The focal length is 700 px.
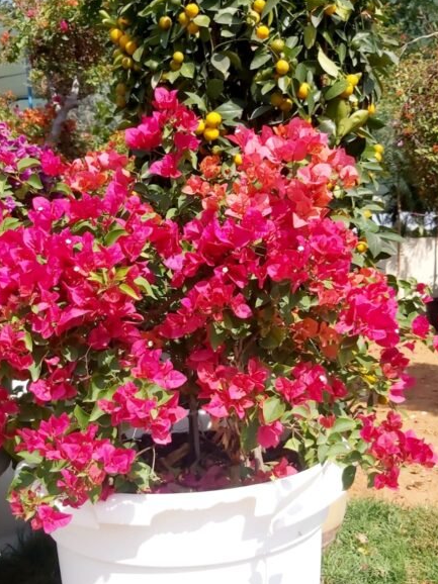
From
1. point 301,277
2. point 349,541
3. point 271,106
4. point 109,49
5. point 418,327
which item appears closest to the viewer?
point 301,277

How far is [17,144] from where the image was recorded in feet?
9.15

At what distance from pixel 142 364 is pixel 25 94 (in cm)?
1232

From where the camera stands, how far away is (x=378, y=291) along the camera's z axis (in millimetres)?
1317

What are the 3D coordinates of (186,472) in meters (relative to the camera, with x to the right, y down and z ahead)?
(-0.08, 0.43, 1.65)

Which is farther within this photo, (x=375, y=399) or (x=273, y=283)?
(x=375, y=399)

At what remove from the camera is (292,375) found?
4.39 ft

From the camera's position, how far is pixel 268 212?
1.23 metres

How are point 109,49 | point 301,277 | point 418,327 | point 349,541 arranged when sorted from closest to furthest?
point 301,277, point 418,327, point 349,541, point 109,49

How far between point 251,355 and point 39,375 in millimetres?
425

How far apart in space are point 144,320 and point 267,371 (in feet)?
1.17

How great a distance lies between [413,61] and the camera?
18.1 ft

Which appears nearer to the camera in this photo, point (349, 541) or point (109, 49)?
point (349, 541)

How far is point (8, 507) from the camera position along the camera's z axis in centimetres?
221

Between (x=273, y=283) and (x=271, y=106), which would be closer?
(x=273, y=283)

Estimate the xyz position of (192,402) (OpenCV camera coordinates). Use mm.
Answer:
(-60, 254, 1605)

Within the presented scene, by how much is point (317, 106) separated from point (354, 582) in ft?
4.70

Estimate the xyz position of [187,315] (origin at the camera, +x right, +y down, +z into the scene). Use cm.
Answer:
(-6, 4, 127)

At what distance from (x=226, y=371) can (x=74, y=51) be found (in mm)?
5165

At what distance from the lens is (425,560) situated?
2343 mm

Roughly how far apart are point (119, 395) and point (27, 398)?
0.28 m

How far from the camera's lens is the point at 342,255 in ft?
4.02

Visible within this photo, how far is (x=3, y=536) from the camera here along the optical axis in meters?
2.27
